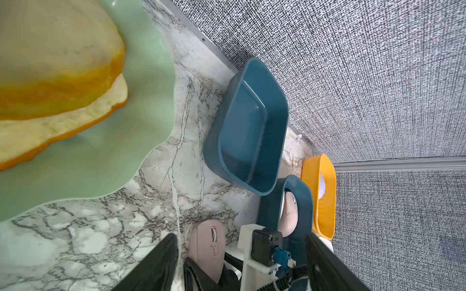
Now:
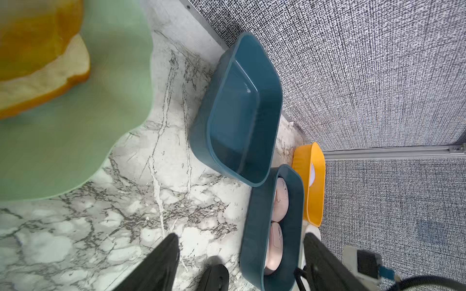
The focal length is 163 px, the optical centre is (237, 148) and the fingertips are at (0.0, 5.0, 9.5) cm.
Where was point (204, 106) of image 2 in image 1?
[216, 123]
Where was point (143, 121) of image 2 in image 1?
[166, 137]
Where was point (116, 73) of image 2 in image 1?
[147, 100]
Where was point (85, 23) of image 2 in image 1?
[125, 64]
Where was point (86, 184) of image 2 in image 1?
[120, 190]
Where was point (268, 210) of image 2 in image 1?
[276, 219]
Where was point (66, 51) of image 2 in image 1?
[112, 86]
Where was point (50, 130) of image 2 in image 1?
[97, 146]
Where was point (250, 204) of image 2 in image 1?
[259, 214]
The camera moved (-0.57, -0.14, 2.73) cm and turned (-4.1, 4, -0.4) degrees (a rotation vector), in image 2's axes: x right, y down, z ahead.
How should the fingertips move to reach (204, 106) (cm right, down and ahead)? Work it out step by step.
Match in image 1: (216, 123)
Lens distortion: small
Corrected for the turn = (216, 123) rotated by (4.1, -4, 0.4) degrees = (204, 110)
Parallax in y = 110 - 106 = 4 px, too small to triangulate
Depth ~ 23.8 cm
Right of the camera ~ -4.8 cm
Down from the camera ~ -5.7 cm
From the fingertips = (right, down, depth) - fingertips = (-4.8, -5.7, 23.8) - (0.0, 5.0, 9.5) = (-4.8, -10.7, 14.3) cm
Is that point where the fingertips would close? no
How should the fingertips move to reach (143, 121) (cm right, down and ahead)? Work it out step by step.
Match in image 1: (166, 137)
Lens distortion: small
Corrected for the turn = (166, 137) rotated by (4.1, -4, 0.4) degrees = (152, 124)
Parallax in x = 152 - 143 = 9 px, too small to triangulate
Depth ~ 15.0 cm
Right of the camera ~ -8.7 cm
Down from the camera ~ -2.3 cm
From the fingertips = (right, down, depth) - fingertips = (-8.7, -2.3, 15.0) - (0.0, 5.0, 9.5) = (-8.7, -7.3, 5.5) cm
Is that point where the fingertips would close? no
